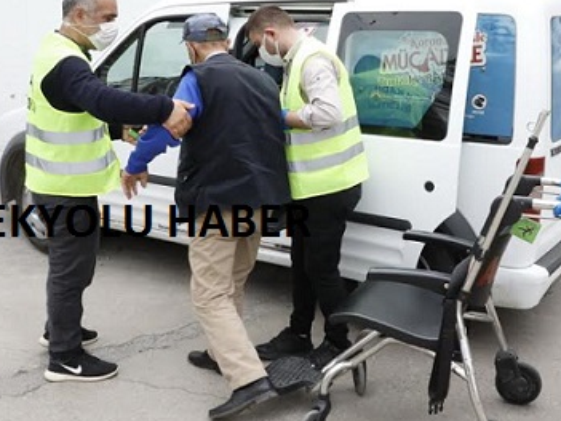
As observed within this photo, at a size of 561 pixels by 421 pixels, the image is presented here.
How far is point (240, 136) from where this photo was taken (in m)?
3.39

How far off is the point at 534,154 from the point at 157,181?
2.40 metres

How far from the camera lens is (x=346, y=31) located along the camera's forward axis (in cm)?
403

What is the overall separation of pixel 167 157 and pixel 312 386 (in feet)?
6.36

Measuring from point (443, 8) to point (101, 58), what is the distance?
2.42 metres

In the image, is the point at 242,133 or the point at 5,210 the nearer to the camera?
the point at 242,133

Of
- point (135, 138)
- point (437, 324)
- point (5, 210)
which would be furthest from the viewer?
point (5, 210)

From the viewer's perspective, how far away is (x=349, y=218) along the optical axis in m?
4.10

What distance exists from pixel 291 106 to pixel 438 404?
1.55m

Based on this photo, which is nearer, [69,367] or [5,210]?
[69,367]

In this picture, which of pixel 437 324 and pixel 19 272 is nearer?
pixel 437 324

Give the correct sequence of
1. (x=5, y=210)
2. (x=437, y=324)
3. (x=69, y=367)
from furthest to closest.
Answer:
(x=5, y=210) → (x=69, y=367) → (x=437, y=324)

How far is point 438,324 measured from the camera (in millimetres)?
3053

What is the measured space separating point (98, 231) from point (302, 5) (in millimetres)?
1646

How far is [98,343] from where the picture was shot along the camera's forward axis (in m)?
4.35

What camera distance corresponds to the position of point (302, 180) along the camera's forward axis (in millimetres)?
3628

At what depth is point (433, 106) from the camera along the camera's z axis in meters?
3.73

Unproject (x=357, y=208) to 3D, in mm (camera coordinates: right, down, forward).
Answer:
(414, -9, 4076)

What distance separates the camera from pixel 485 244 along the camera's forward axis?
280 cm

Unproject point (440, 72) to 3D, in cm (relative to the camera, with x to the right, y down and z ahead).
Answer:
(80, -69, 372)

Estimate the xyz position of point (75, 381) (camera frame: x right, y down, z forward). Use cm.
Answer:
(-97, 82, 387)

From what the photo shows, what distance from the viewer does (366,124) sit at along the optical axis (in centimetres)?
399

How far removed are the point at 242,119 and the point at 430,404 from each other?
145cm
